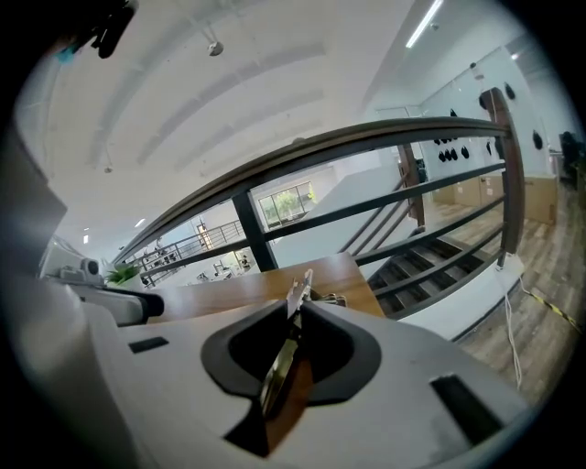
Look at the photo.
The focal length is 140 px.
1. Camera-to-pixel (x=398, y=248) range in metres?
The z-distance from the camera to pixel (x=398, y=248) is 0.42 meters.
2. Camera distance of pixel (x=167, y=220) in metres?
The depth of pixel (x=167, y=220) is 0.47 meters.
3. Which object lies further away from the lens, pixel (x=406, y=296) or pixel (x=382, y=267)?
Of the pair pixel (x=406, y=296) and pixel (x=382, y=267), the one farther out is pixel (x=382, y=267).
4. Do you think pixel (x=327, y=282) or pixel (x=407, y=233) is closer to the camera?
Weighing pixel (x=327, y=282) against pixel (x=407, y=233) for camera distance, the nearer is pixel (x=327, y=282).
5. What's the depth to pixel (x=294, y=252) in metres?
The z-distance from the camera to pixel (x=294, y=252) is 2.02 meters.
